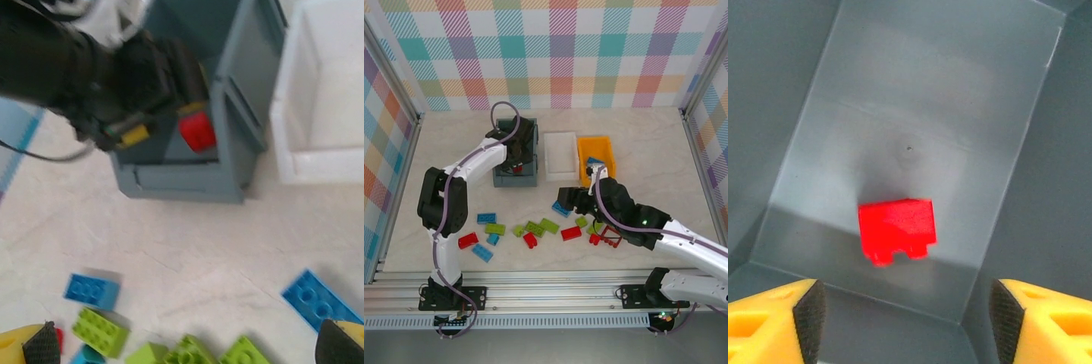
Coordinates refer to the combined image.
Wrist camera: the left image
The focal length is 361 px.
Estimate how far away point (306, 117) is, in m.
0.363
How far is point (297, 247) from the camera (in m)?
0.329
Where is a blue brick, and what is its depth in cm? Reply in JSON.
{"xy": [89, 290], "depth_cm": 41.1}
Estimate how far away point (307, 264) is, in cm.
31.7
